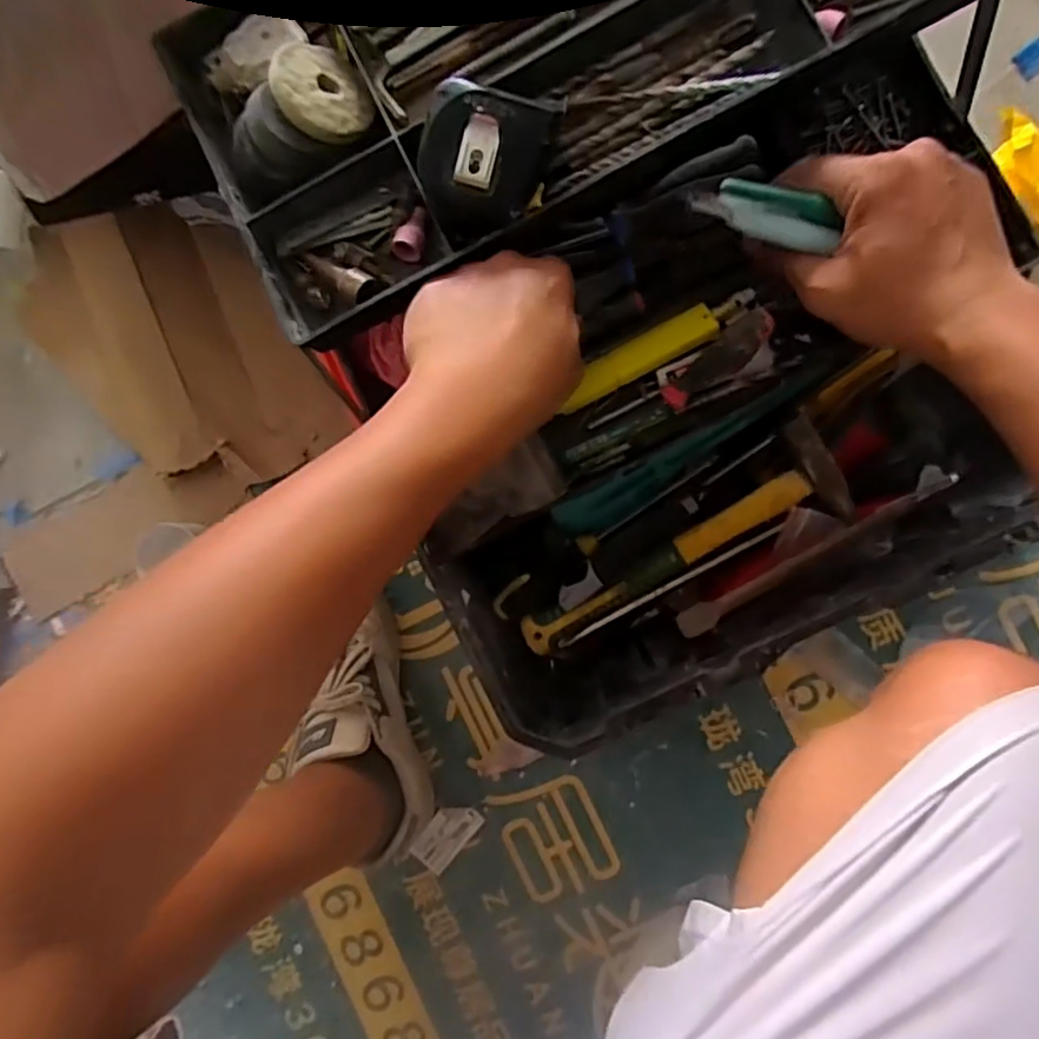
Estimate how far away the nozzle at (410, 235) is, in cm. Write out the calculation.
Opposite edges: (417, 206), (408, 263)
Real size ≈ 3.4 cm
Apparent size = √((417 − 408)² + (263 − 206)²) = 58 px
Focal length ≈ 670 px
Distance = focal length × real size ÷ apparent size = 670 × 3.4 ÷ 58 = 39.3 cm
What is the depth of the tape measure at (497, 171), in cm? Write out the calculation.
Opposite edges: (501, 90), (460, 245)
Real size ≈ 8.6 cm
Apparent size = √((501 − 460)² + (245 − 90)²) = 160 px
Distance = focal length × real size ÷ apparent size = 670 × 8.6 ÷ 160 = 36.0 cm
